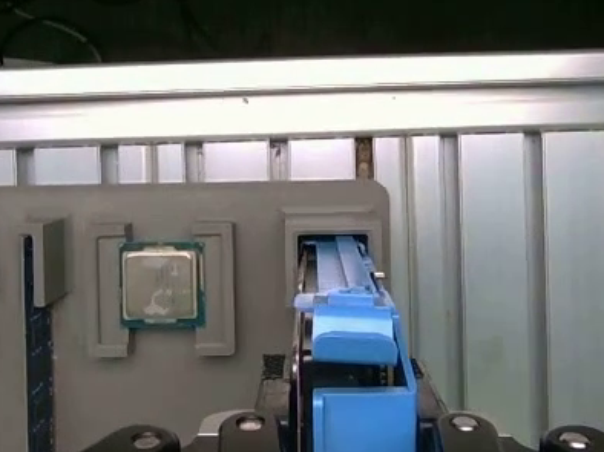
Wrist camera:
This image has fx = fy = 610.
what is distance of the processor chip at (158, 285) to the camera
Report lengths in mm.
266 mm
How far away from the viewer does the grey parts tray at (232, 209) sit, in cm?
27.8 cm
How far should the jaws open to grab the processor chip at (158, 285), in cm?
3.6 cm
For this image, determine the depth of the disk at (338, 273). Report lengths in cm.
19.1 cm
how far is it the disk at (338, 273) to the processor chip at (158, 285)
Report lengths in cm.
10.9 cm
